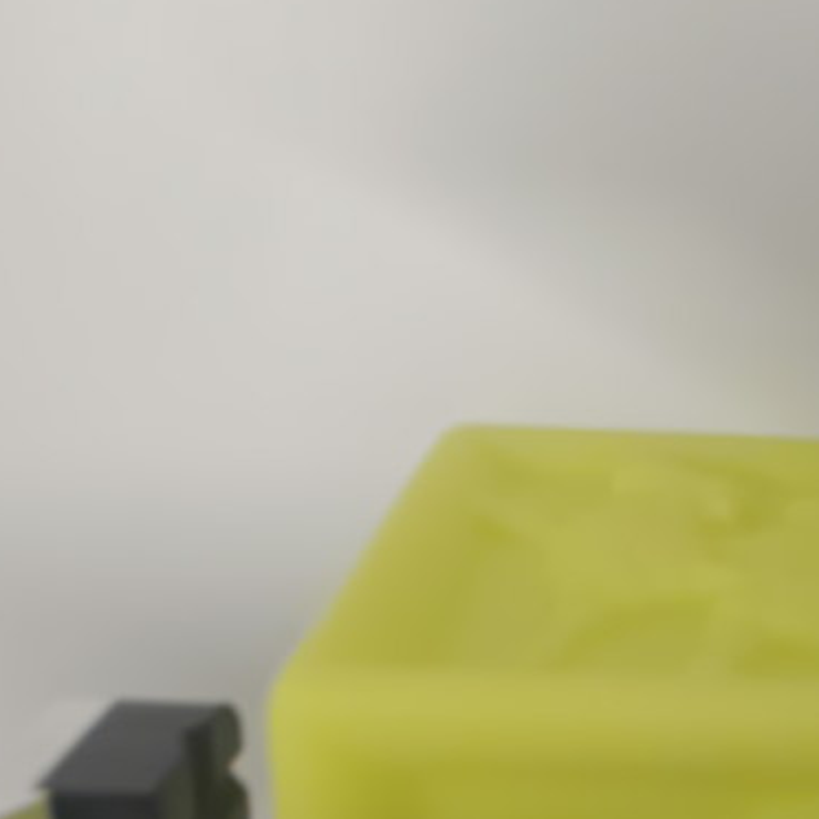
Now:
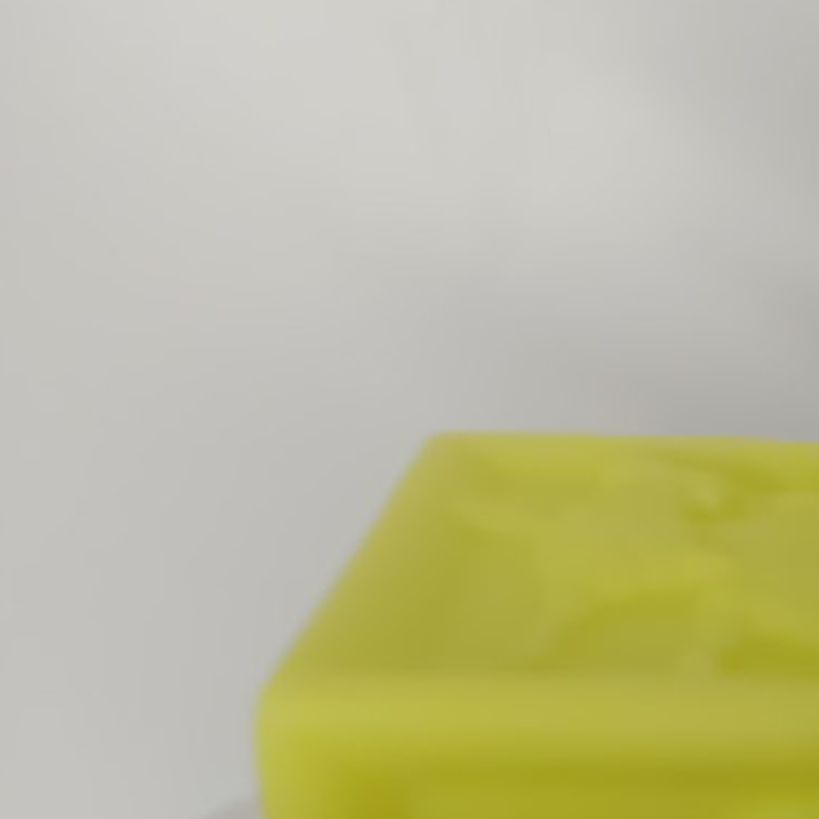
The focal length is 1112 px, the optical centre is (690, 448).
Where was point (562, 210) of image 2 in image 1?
[372, 339]
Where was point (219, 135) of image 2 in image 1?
out of view
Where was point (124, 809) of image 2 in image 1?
out of view
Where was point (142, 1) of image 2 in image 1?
out of view
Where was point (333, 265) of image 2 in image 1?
out of view
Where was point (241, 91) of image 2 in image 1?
out of view
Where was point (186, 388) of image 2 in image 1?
out of view
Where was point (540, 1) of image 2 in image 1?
out of view
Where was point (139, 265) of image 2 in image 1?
out of view
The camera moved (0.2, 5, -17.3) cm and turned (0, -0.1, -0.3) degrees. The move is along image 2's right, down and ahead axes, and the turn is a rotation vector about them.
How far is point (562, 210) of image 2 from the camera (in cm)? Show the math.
Match in image 1: (372, 339)
Lens distortion: small
With the camera's turn undone = (372, 339) rotated by (0, 0.1, 0.3) degrees = (375, 337)
Shift in x = 375 - 562 = -187 px
Pixels from centre = 375 - 690 = -315 px
Depth = (focal length × move right - pixels from centre × move ahead) / shift = (1112 × 0.2 - (-315) × (-17.3)) / (-187) = (222.4 - 5449.5) / (-187) = -5227.1 / (-187) = 28.0 cm
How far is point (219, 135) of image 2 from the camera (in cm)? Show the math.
Match in image 1: out of view, so can't triangulate
Depth ≈ 27.7 cm
